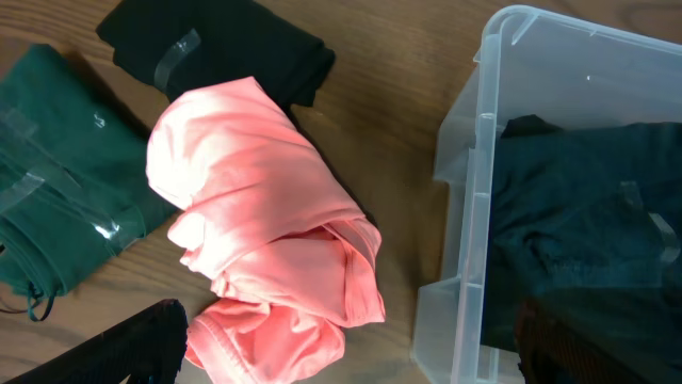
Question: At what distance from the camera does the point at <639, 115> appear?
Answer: It's roughly 11.8 in from the lens.

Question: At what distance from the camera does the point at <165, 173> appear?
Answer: It's roughly 10.4 in from the lens.

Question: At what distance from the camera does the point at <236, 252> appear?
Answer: It's roughly 9.4 in from the lens.

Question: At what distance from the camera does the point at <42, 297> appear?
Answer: It's roughly 9.7 in from the lens.

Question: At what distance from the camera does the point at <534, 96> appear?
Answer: It's roughly 11.7 in from the lens.

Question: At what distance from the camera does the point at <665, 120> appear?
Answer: It's roughly 11.8 in from the lens.

